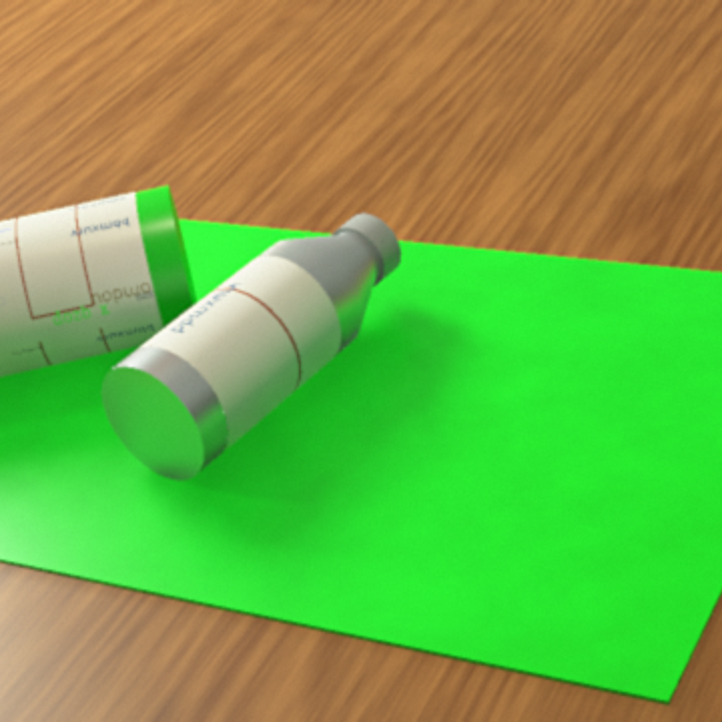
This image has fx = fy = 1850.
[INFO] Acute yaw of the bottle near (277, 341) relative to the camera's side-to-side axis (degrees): 53
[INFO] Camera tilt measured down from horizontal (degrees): 32
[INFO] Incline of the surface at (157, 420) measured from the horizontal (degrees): 90
